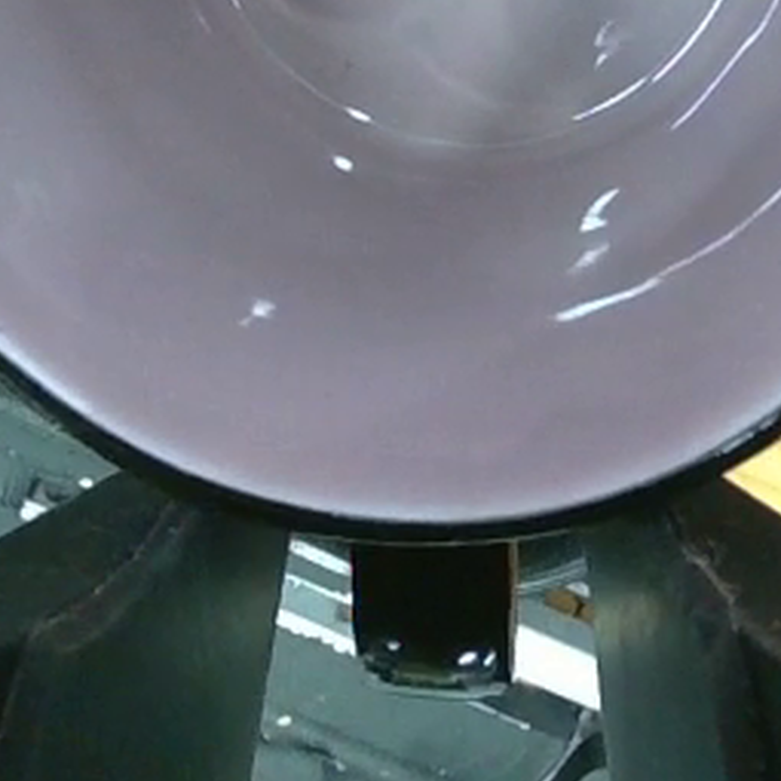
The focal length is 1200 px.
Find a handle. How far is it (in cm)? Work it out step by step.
Location: (436, 617)
Opposite edges: (353, 617), (513, 617)
Apparent size = 513 − 353 = 160 px
Physical size ≈ 1.6 cm
Depth = focal length × physical size / apparent size = 1200 × 1.6 / 160 = 12.0 cm
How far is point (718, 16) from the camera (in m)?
0.119
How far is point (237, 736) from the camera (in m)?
0.112
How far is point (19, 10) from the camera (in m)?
0.099
